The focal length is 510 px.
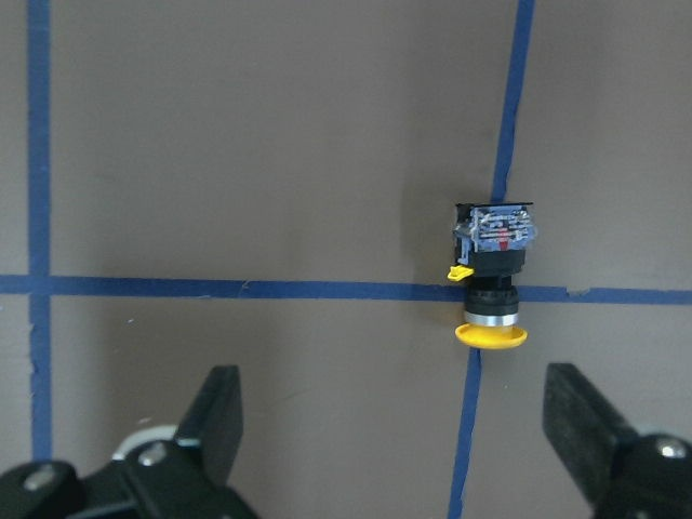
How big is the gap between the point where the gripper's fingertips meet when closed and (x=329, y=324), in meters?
0.12

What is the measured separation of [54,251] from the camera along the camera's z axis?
246mm

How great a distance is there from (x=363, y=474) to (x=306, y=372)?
0.07m

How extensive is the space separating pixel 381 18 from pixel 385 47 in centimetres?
1.4

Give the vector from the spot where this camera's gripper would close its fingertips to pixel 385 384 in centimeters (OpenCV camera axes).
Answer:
(0.6, 3.5, 13.6)

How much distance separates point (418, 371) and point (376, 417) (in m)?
0.04

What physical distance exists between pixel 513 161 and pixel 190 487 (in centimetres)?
25.0

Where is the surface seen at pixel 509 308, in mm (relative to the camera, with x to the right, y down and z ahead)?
(82, 27, 267)

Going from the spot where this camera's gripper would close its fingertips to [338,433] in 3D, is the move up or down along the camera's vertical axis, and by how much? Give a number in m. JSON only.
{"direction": "down", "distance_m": 0.063}

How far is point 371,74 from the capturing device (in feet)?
0.86

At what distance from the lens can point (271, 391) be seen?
0.924 feet

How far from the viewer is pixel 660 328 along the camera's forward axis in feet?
1.07

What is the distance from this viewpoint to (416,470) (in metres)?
0.31

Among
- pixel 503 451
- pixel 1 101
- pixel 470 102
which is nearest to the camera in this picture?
pixel 1 101

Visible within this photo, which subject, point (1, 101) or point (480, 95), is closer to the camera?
point (1, 101)

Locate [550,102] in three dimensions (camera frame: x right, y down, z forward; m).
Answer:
(0.110, -0.087, 0.284)

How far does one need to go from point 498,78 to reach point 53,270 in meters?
0.25

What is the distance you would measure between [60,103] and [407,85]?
0.17 m

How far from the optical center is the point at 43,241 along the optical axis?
0.24 m

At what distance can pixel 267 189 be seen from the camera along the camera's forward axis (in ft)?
0.86

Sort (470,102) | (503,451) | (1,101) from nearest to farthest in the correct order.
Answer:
(1,101) → (470,102) → (503,451)

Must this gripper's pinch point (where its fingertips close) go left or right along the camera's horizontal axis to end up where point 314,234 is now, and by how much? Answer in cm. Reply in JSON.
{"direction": "left", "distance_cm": 3.3}

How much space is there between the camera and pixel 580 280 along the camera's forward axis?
1.014ft

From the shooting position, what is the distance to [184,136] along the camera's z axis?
24.8 centimetres

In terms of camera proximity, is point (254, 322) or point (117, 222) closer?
point (117, 222)

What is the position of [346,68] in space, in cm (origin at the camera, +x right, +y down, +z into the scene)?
(-0.4, -9.6, 25.8)
